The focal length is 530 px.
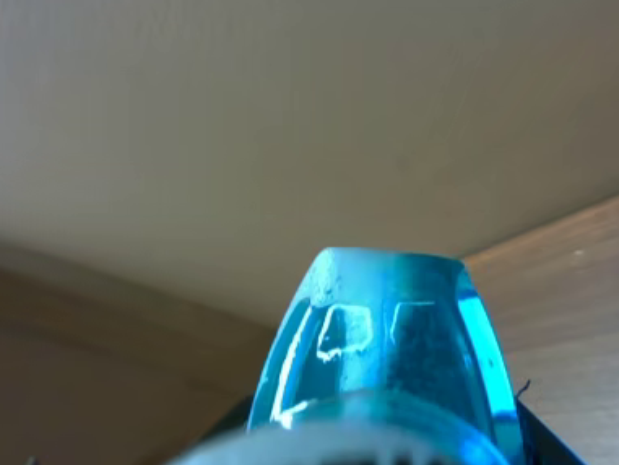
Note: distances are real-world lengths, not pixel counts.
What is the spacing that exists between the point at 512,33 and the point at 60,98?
32.9 cm

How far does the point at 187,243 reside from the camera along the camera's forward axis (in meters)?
0.60

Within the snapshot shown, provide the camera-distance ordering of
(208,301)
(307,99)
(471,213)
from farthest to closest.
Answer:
(208,301), (471,213), (307,99)

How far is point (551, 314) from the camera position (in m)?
0.35

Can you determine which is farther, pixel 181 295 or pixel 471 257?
pixel 181 295

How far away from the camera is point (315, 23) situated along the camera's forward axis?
0.29 meters

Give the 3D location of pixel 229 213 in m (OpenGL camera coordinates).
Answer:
(-0.074, 0.018, -0.523)

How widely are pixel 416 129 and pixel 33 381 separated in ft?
2.17

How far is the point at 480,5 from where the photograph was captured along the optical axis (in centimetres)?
24.4

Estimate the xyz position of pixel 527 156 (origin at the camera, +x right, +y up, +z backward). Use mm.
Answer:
(145, 50, -333)

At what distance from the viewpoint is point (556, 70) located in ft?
0.87

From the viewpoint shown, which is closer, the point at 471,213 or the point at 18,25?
the point at 18,25

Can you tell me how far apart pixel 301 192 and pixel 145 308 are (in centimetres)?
47.2

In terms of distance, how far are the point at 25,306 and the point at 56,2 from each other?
22.44 inches

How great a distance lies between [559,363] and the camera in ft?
1.09

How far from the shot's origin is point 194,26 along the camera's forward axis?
0.31 metres

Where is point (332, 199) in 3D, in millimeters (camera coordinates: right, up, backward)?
(21, 28, -452)

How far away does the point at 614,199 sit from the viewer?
1.104ft

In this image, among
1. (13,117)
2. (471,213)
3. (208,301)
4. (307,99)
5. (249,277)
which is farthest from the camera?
(208,301)

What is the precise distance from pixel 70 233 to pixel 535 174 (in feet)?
1.81

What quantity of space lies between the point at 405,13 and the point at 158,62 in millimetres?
168

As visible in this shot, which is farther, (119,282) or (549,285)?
(119,282)

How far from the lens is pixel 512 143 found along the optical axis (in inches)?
12.85
